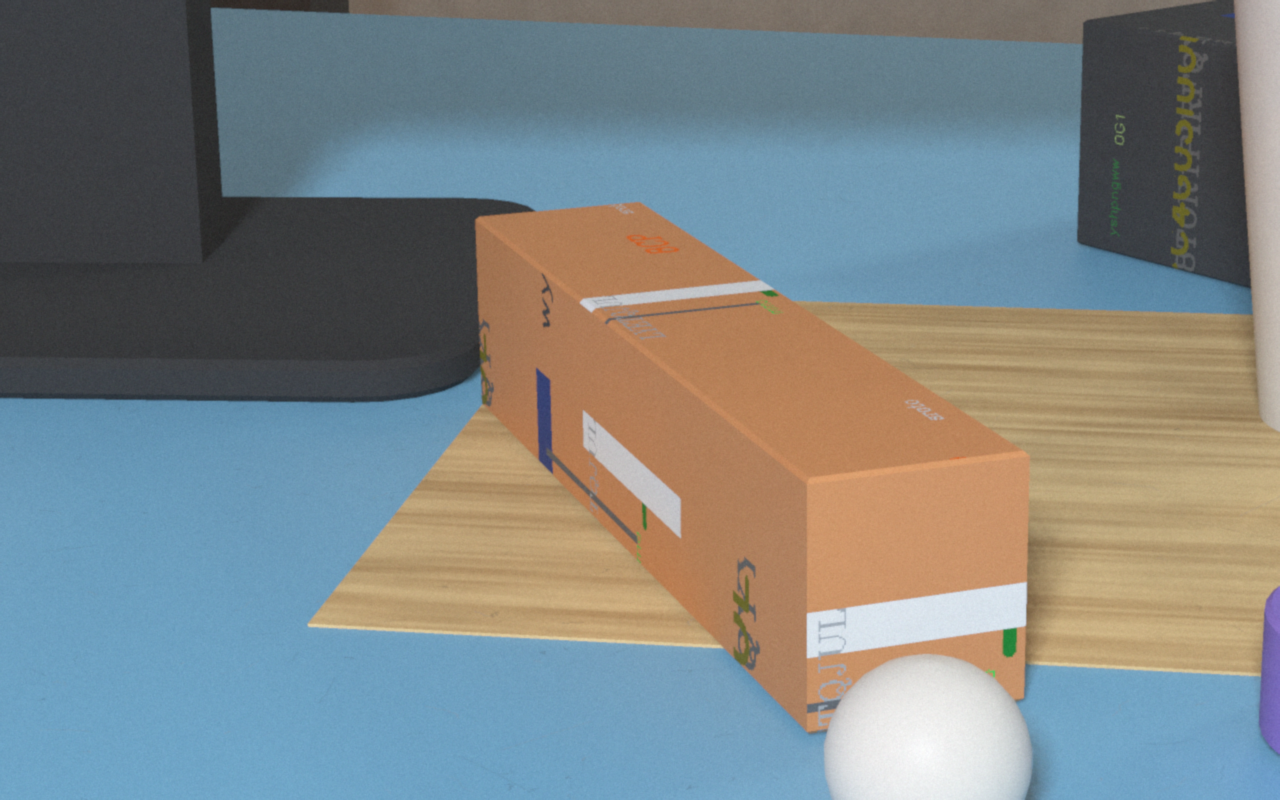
Query: How far does the box at (x=753, y=455) lie from the point of view of this shot in m?
Result: 0.469
Query: The spot at (x=33, y=337) and the spot at (x=843, y=346): which is further from the camera?
Result: spot at (x=33, y=337)
Query: Distance from the box at (x=753, y=455) to the spot at (x=843, y=346) in m?
Result: 0.057
Query: i need the depth for the spot at (x=1091, y=34)
Answer in m.
Result: 0.754
Query: what is distance of the spot at (x=223, y=42) to the camera
Answer in m.
Result: 1.117
Query: The spot at (x=139, y=335) is how far from the camera in m?
Result: 0.666
Query: what depth is the spot at (x=727, y=385) at
Answer in m.
Result: 0.497
